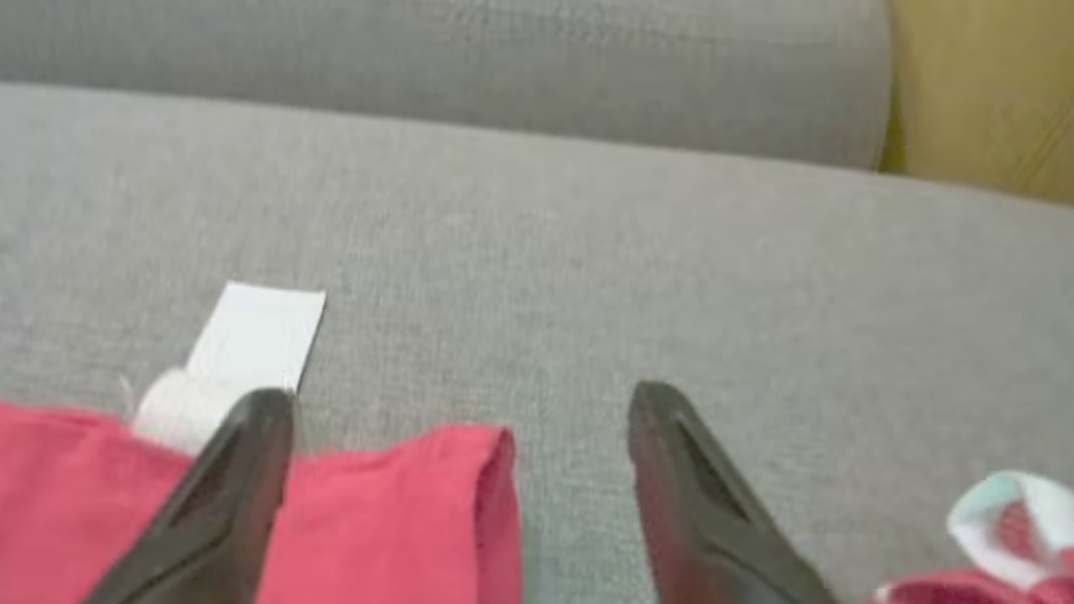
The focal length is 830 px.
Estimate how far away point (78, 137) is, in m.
0.255
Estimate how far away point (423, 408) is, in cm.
19.0
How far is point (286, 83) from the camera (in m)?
0.400
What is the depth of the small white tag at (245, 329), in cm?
20.4
